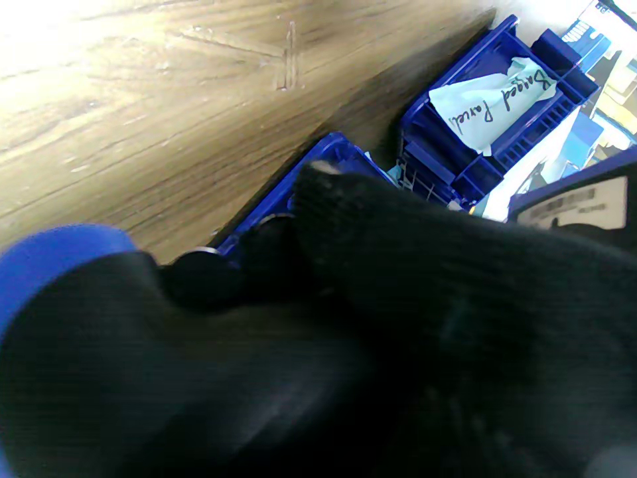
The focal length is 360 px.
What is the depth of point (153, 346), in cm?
6.5
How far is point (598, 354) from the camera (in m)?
0.064
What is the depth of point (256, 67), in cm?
20.4
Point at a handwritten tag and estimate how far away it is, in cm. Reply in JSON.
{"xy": [480, 105], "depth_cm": 42.0}
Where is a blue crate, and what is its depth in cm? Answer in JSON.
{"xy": [458, 173], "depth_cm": 41.4}
